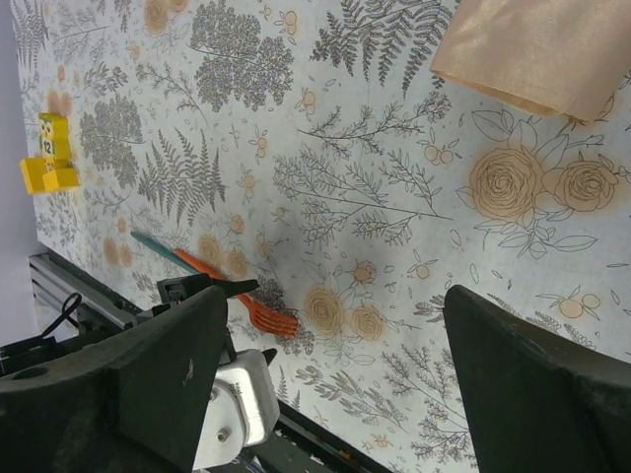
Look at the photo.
Of the two, the spot at (478, 417) and the spot at (311, 211), the one nearest the camera is the spot at (478, 417).
Between the spot at (243, 340) and the spot at (459, 73), the distance is 314 millimetres.
The camera depth at the spot at (243, 340) is 421 millimetres.
